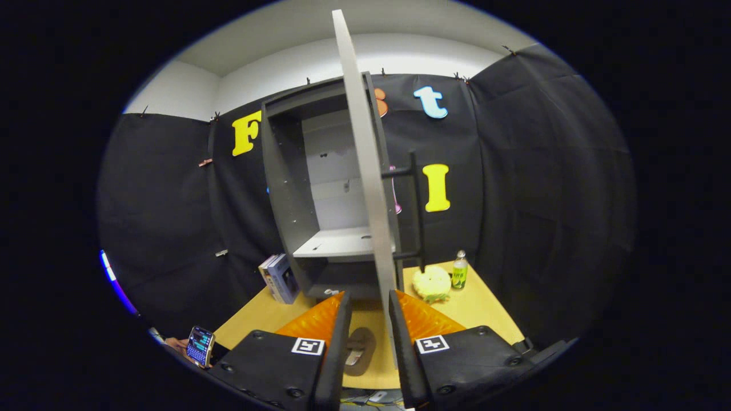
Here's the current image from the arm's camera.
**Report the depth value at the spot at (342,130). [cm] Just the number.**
75.0

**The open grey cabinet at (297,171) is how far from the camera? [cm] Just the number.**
72.1

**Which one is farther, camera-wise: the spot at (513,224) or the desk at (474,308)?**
spot at (513,224)

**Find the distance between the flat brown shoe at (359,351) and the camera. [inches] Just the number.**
16.4

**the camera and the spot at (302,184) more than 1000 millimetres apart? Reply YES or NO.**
NO

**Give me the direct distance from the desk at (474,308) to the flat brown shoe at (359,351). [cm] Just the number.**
45.5

